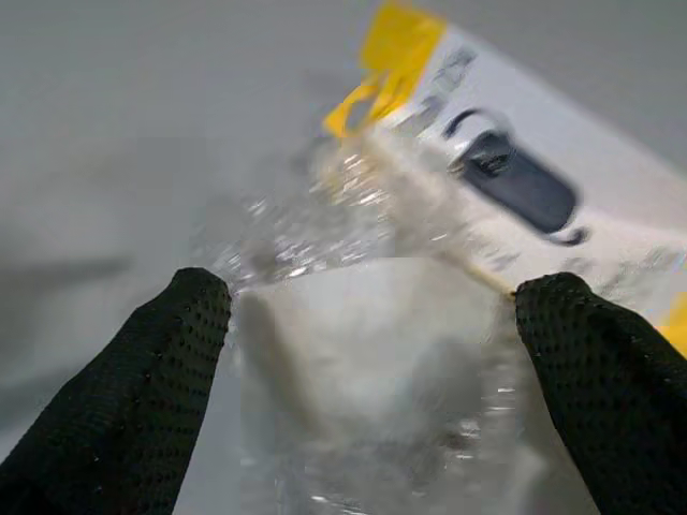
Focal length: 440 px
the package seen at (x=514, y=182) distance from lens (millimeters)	166
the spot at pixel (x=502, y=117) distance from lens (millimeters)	165
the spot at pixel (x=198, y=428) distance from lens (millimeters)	79
